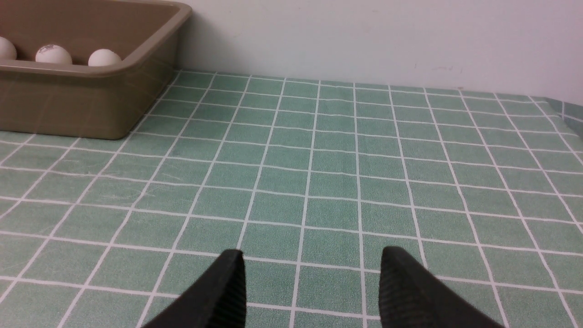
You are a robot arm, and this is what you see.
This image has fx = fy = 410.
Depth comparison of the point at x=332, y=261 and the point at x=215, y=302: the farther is the point at x=332, y=261.
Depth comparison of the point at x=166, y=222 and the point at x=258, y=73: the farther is the point at x=258, y=73.
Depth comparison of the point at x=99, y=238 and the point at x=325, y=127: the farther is the point at x=325, y=127.
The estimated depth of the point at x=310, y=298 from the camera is 28.9 centimeters.
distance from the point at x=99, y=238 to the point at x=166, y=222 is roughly 5.0 centimeters
